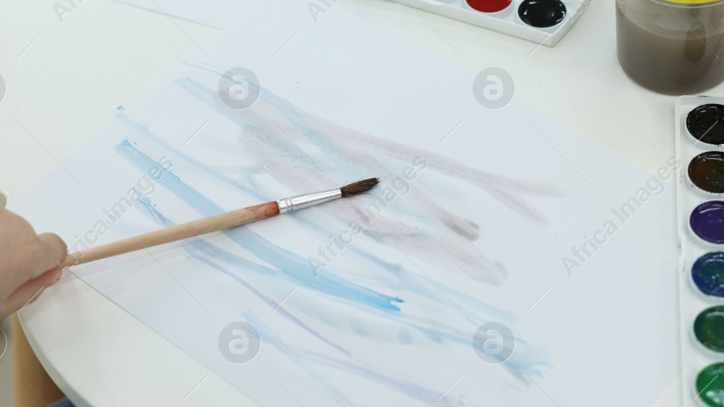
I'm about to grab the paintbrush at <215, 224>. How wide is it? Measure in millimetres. 8 mm
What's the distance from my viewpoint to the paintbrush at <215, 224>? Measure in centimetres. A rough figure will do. 66 cm
